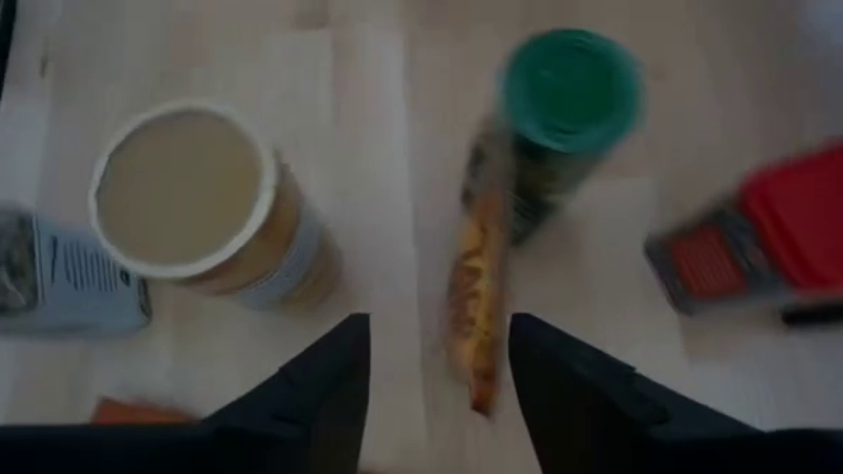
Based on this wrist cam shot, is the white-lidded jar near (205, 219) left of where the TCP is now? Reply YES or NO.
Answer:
YES
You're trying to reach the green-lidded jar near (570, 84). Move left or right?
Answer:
right
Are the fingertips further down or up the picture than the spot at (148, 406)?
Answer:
up
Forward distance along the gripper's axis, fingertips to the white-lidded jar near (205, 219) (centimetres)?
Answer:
3.2 centimetres
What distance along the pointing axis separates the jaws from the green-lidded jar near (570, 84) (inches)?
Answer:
2.2 inches
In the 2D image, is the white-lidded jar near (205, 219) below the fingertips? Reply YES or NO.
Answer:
NO
